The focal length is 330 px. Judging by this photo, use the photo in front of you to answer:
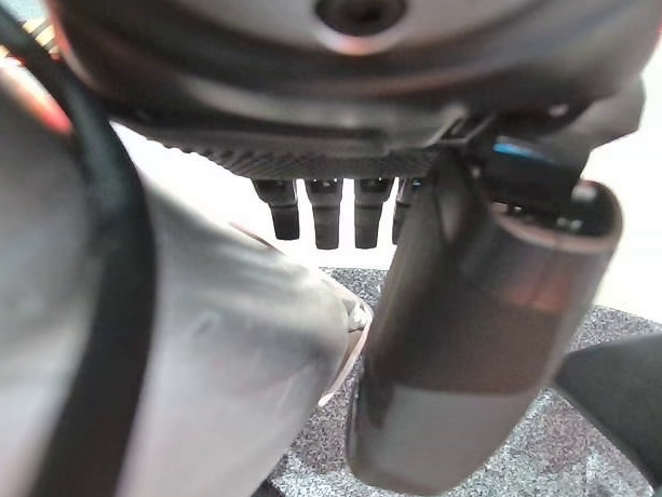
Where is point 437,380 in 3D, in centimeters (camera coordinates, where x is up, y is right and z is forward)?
(-3.5, 2.8, 8.3)

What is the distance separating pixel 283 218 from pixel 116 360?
8.7 centimetres

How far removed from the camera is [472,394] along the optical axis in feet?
0.277

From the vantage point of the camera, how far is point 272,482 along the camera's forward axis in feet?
1.566

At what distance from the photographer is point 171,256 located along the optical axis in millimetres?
84

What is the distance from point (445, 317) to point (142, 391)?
6.8 centimetres

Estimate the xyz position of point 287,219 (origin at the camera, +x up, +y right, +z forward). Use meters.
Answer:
(0.012, -0.019, 0.150)

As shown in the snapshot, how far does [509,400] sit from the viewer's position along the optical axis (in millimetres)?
86

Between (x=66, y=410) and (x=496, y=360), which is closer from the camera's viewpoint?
(x=66, y=410)

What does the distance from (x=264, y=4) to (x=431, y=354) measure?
7.9 cm

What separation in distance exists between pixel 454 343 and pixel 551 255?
0.106 feet

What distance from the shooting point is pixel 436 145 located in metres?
0.065

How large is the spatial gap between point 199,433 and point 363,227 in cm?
10.3

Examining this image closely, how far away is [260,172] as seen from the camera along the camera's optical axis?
82 millimetres

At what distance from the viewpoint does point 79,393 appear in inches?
2.09

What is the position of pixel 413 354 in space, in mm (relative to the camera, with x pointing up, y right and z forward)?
(-28, 22, 83)

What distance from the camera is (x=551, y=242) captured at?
0.192 ft

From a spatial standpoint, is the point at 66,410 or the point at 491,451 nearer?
the point at 66,410

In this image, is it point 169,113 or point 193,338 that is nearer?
point 169,113

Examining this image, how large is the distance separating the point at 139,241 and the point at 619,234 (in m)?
0.092

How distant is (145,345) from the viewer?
0.082 meters
